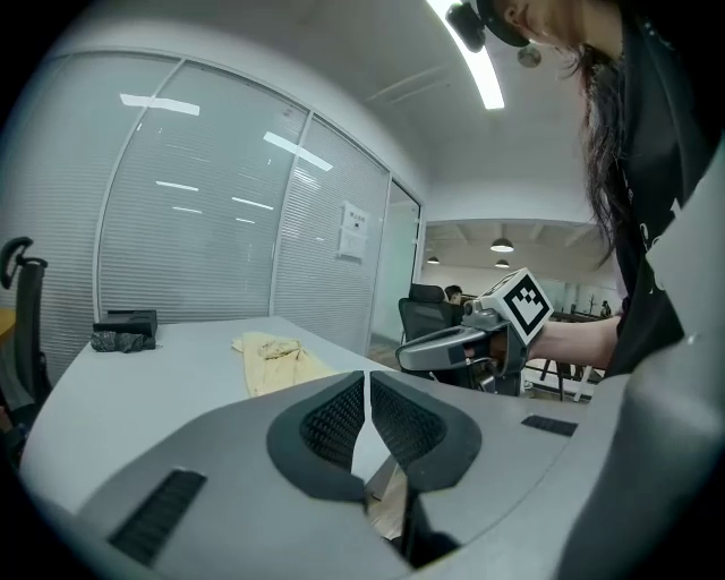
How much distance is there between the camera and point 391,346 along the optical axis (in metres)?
2.328

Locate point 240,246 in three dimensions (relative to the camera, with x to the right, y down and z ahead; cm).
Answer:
(-71.5, -25.0, 85.9)

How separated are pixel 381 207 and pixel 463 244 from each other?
3.006 metres

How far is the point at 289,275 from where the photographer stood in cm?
111.8

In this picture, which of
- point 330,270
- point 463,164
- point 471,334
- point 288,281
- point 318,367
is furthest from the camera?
point 463,164

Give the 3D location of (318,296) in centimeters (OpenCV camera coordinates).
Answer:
(-34.9, 5.5, 131.7)

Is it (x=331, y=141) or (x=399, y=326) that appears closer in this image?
(x=331, y=141)

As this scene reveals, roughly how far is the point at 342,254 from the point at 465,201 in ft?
6.830

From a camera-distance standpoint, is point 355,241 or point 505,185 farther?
point 505,185

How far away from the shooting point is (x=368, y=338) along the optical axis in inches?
72.64

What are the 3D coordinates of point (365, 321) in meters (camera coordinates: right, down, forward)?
(0.021, 0.337, 1.776)

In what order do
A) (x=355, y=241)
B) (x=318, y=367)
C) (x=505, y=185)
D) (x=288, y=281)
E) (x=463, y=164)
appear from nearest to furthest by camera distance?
(x=318, y=367) → (x=288, y=281) → (x=355, y=241) → (x=505, y=185) → (x=463, y=164)

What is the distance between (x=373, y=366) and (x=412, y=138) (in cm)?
293.2

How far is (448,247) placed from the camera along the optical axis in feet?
12.925

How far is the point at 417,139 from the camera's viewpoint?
206.6cm

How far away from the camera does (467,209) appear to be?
2130 mm

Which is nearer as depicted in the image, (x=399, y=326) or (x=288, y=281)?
(x=288, y=281)

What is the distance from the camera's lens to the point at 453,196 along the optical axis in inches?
88.72

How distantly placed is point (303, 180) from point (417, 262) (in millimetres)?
1884

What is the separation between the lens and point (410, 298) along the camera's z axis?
1384 millimetres

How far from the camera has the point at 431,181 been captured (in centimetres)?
247.5

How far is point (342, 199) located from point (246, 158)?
787 millimetres

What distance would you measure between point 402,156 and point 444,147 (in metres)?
1.245
